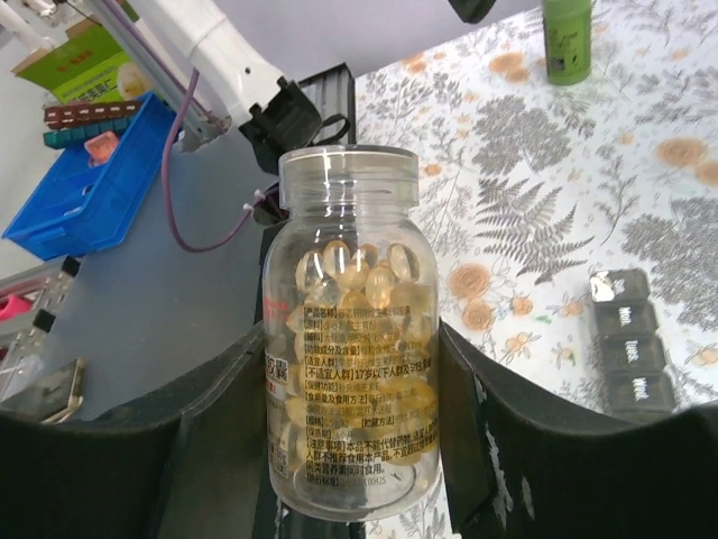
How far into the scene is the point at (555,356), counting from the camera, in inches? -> The camera is separated from the point at (555,356) by 14.0 inches.
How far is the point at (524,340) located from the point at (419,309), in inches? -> The direct distance between the point at (524,340) and the point at (419,309) works out to 11.4 inches.
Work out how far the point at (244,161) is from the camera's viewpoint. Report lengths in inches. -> The photo places the point at (244,161) at a depth of 29.0 inches.
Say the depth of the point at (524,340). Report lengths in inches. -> Measured from the camera, the point at (524,340) is 14.7 inches away.
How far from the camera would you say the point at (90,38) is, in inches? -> The photo places the point at (90,38) at a depth of 32.2 inches.
